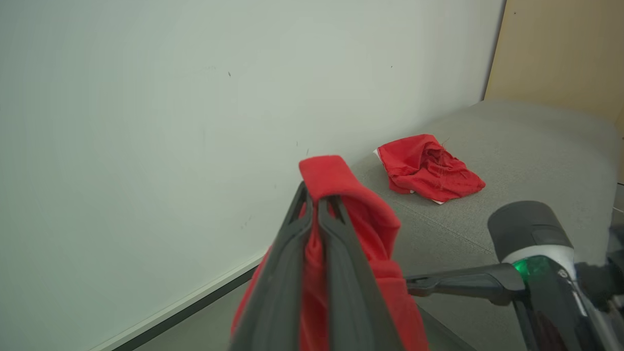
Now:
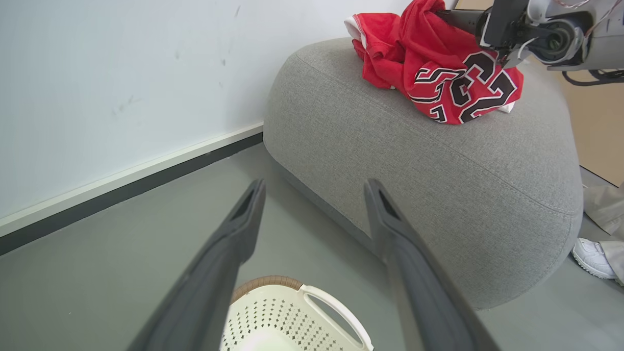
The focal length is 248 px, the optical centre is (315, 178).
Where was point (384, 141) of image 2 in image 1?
[412, 230]
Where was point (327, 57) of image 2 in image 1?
[367, 174]
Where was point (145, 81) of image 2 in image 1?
[257, 205]
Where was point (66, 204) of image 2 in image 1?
[214, 285]
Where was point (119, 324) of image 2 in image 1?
out of view
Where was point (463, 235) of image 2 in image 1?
[486, 301]
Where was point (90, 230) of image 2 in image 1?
[225, 302]
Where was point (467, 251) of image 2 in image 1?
[493, 314]
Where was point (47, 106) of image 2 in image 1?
[211, 229]
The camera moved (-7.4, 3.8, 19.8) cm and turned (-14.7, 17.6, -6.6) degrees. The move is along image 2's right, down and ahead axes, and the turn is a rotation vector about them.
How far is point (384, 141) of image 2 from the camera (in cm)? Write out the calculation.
In image 1: (412, 230)
Lens distortion: small
Corrected for the turn = (412, 230) rotated by (14.7, -17.6, 6.6) degrees = (327, 170)
Shift in x = 327 - 384 = -57 px
Pixels from centre = 327 - 315 = 12 px
Depth = (focal length * move right - pixels from centre * move ahead) / shift = (248 * (-7.4) - 12 * 19.8) / (-57) = (-1835.2 - 237.6) / (-57) = -2072.8 / (-57) = 36.4 cm
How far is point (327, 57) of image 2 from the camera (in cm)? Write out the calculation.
In image 1: (367, 174)
Lens distortion: small
Corrected for the turn = (367, 174) rotated by (14.7, -17.6, 6.6) degrees = (294, 111)
Shift in y = 111 - 57 = 54 px
Pixels from centre = 111 - 178 = -67 px
Depth = (focal length * move down - pixels from centre * move ahead) / shift = (248 * 3.8 - (-67) * 19.8) / 54 = (942.4 - (-1326.6)) / 54 = 2269 / 54 = 42.0 cm
